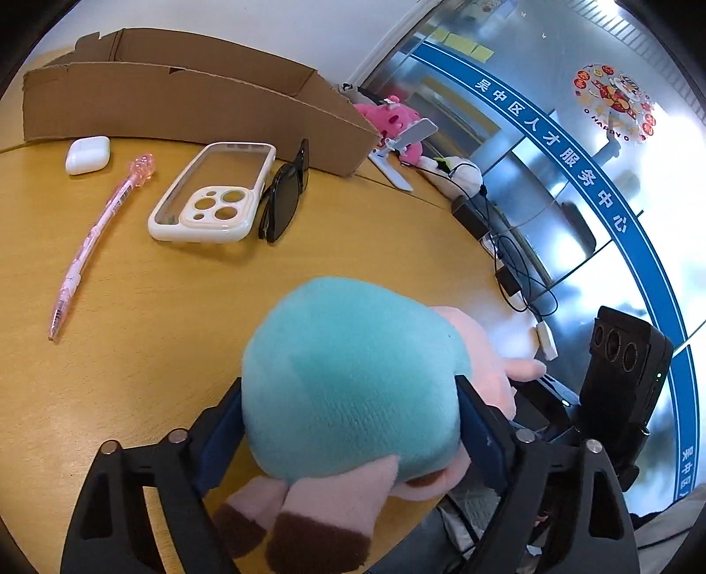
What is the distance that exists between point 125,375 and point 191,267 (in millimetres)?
93

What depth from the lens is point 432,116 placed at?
86.2cm

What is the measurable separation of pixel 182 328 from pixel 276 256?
105 millimetres

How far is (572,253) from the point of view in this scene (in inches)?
21.98

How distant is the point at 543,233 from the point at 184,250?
838 mm

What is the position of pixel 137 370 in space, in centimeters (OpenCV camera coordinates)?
(-12.4, 3.9, 12.0)

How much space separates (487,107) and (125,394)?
1.121 metres

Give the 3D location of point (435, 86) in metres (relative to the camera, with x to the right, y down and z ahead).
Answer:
(0.358, -0.901, 0.819)

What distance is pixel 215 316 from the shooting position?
0.552 ft

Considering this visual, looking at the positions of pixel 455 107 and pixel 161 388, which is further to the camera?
pixel 455 107

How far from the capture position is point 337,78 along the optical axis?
83.2 cm

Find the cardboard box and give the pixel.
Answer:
[185, 106]

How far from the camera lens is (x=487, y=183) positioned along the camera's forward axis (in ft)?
2.433

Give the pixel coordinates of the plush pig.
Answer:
[353,380]

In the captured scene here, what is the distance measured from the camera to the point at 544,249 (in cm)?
62.6

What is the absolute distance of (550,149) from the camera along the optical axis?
1.807 feet

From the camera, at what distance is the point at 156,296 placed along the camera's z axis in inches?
5.89

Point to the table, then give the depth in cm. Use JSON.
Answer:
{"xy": [155, 331], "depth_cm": 13.8}

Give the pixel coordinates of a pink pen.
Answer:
(88, 241)

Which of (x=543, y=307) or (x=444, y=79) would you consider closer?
(x=543, y=307)

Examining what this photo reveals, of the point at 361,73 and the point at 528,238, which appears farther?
the point at 361,73
